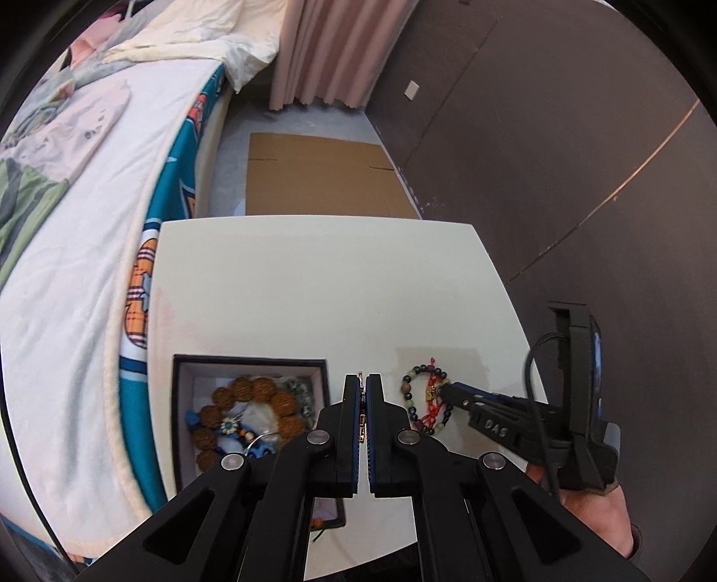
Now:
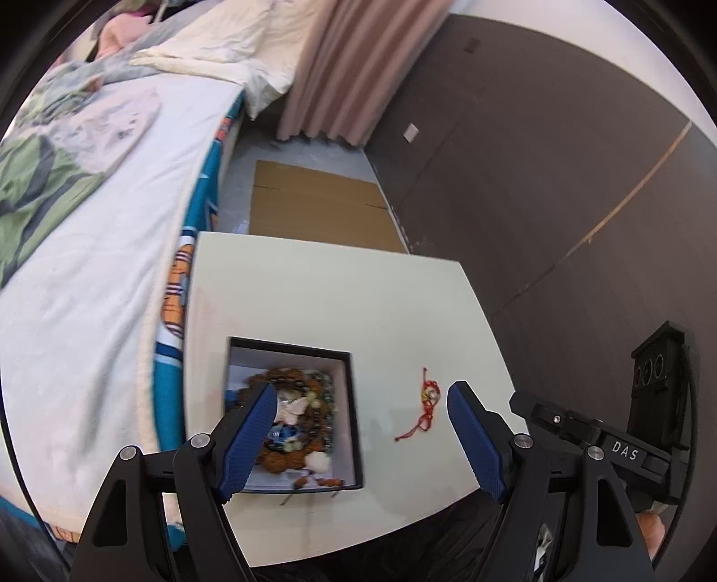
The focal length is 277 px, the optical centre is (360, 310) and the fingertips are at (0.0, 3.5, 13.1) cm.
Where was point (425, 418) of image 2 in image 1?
[427, 421]
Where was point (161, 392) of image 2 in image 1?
[129, 412]
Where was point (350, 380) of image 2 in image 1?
[326, 389]
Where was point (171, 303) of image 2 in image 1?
[133, 310]
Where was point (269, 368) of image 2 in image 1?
[236, 378]
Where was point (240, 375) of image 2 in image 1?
[204, 389]
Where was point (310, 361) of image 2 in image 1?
[281, 370]
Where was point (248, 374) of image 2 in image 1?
[212, 387]
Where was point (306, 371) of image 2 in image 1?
[279, 379]
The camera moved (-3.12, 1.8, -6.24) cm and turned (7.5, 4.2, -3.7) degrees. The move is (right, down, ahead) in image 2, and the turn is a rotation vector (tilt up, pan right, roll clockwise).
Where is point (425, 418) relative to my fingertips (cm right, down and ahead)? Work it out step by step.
Same point in image 1: (427, 421)
Lens distortion: small
Without the rotation = (427, 421) rotated by (-7.5, -4.2, 3.7) degrees = (401, 467)
Parallax in y = 467 − 418 = 49 px
Pixels from centre = 467 − 310 = 157 px
Depth = (focal length × move down − pixels from centre × move ahead) / parallax = (277 × 1.8 − 157 × (-6.24)) / 49 = (498.6 − (-979.68)) / 49 = 1478.28 / 49 = 30.2 cm
Right of the camera ≈ 7.5 cm
Down from the camera ≈ 12.7 cm
From the fingertips = (right, down, depth) − fingertips = (7.5, 12.7, 30.2) − (0.0, 3.5, 13.1) = (7.5, 9.2, 17.1) cm
If I closed now, would that point be between the fingertips? no
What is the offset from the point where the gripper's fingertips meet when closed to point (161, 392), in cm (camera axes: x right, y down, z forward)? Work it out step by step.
Same point in image 1: (129, 412)
Lens distortion: too large to triangulate
Estimated depth ≈ 19.5 cm
Right of the camera ≈ -18.1 cm
Down from the camera ≈ 7.4 cm
From the fingertips = (right, down, depth) − fingertips = (-18.1, 7.4, 19.5) − (0.0, 3.5, 13.1) = (-18.1, 3.9, 6.4) cm
If I closed now, would that point be between the fingertips? no
